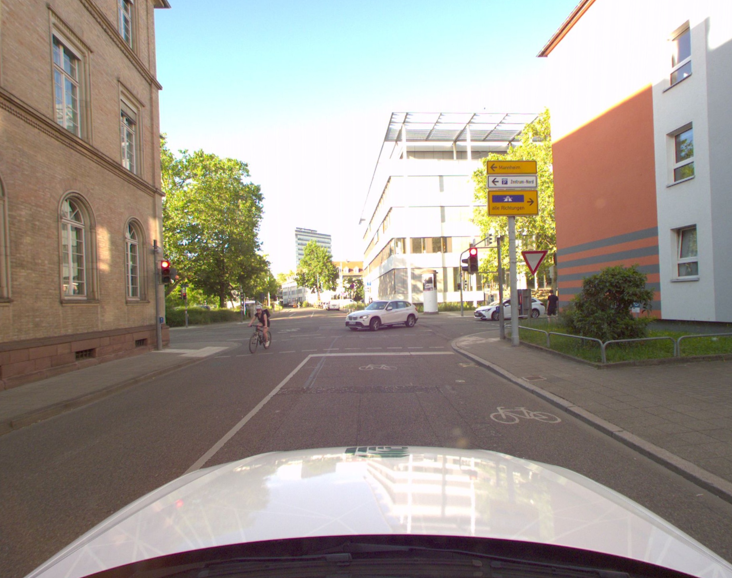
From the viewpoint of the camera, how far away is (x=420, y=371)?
8.39m

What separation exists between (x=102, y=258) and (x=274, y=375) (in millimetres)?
6850

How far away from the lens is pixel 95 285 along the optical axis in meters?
10.9

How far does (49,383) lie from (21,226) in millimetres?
3403

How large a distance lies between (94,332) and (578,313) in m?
12.8

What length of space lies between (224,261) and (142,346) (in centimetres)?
3314

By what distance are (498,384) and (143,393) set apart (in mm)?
6870

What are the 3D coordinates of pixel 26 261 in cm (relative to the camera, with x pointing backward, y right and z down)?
(-854, -736, -59)

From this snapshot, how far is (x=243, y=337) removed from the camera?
61.9 ft

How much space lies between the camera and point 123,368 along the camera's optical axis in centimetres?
998

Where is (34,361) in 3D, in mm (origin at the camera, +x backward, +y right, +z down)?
(-8453, -7167, 1565)

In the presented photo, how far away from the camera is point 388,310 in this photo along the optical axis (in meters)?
20.0

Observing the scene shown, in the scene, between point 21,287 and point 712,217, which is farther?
point 712,217

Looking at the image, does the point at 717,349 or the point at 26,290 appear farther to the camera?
the point at 26,290

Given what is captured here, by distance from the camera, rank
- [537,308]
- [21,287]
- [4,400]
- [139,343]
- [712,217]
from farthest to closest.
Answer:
[537,308] > [139,343] > [712,217] > [21,287] > [4,400]

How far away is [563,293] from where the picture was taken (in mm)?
16659

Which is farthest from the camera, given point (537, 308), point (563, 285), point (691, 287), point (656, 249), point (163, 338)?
point (537, 308)

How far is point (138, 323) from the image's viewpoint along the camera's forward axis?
1325 centimetres

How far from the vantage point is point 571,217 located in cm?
1596

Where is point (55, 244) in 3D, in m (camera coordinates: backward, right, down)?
(-9.42, -7.44, -1.06)

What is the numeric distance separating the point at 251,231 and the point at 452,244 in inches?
951

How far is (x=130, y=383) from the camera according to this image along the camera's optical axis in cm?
844

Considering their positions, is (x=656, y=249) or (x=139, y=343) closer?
(x=656, y=249)
